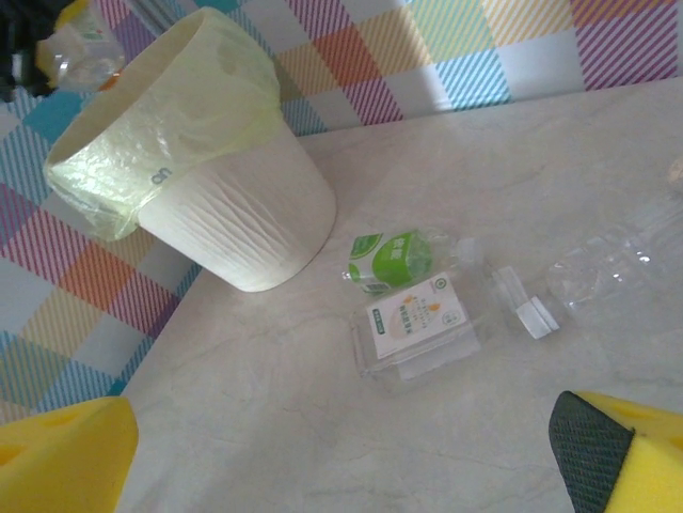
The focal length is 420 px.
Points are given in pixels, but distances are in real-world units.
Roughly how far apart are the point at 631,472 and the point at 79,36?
1.604ft

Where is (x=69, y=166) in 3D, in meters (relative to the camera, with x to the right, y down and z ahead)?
(-0.272, -0.094, 0.424)

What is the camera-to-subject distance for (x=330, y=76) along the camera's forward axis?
0.68 m

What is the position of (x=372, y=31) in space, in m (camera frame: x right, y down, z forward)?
(0.050, -0.313, 0.576)

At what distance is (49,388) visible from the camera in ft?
2.15

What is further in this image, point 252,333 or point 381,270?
point 252,333

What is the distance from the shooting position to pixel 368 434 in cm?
40.2

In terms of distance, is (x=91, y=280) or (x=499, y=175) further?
(x=91, y=280)

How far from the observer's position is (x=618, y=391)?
311mm

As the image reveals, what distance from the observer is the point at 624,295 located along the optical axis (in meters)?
0.35

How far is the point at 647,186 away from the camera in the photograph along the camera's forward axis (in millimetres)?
390

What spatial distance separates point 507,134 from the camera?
53.1 cm

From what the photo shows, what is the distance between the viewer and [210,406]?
0.54 metres

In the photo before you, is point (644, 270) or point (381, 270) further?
point (381, 270)

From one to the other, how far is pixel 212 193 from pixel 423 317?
0.27 metres

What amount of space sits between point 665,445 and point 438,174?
51.8 centimetres

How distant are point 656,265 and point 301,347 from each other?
1.206 ft

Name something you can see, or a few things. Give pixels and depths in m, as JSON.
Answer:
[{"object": "bin", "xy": [245, 218], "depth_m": 0.516}]
